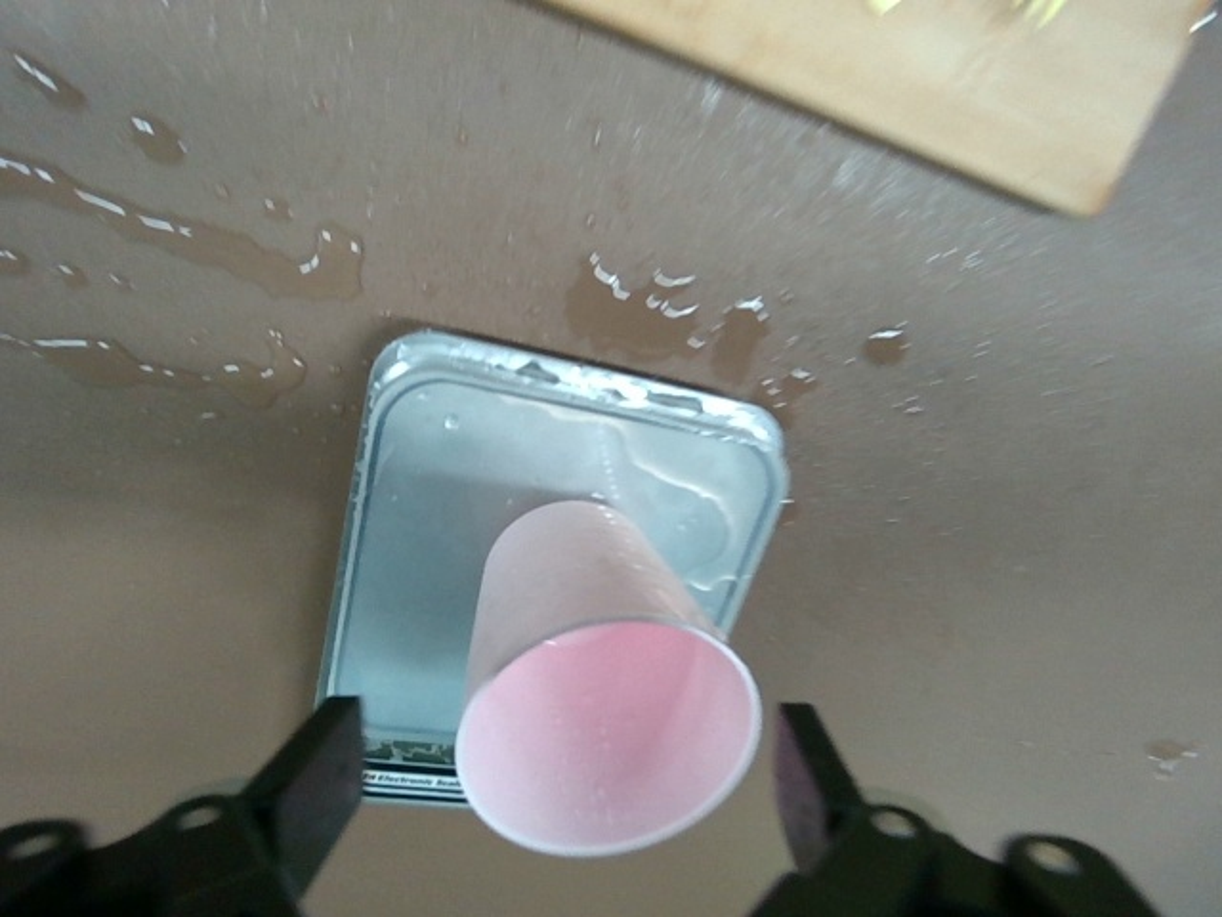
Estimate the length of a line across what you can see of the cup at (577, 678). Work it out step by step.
True span ≈ 7.5 cm
Edge pixels: (468, 662), (761, 707)
Span in pixels = √((761 − 468)² + (707 − 662)²) = 296 px
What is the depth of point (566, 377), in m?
0.243
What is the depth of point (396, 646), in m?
0.261
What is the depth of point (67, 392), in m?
0.241
